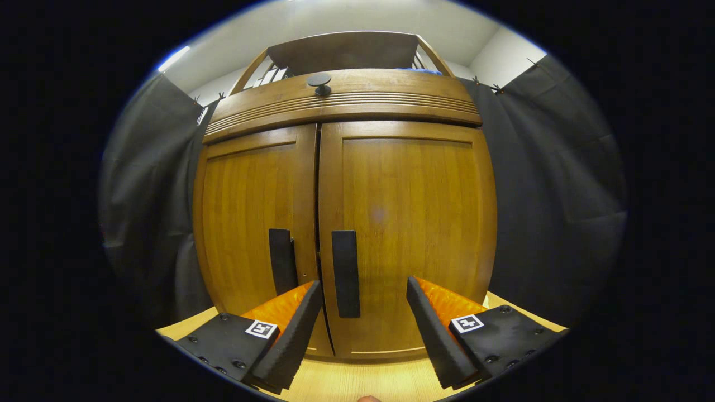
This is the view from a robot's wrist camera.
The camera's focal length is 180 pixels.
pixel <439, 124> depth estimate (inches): 9.4
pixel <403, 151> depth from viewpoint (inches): 9.5
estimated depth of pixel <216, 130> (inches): 10.0
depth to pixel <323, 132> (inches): 9.9
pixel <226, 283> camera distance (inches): 9.8
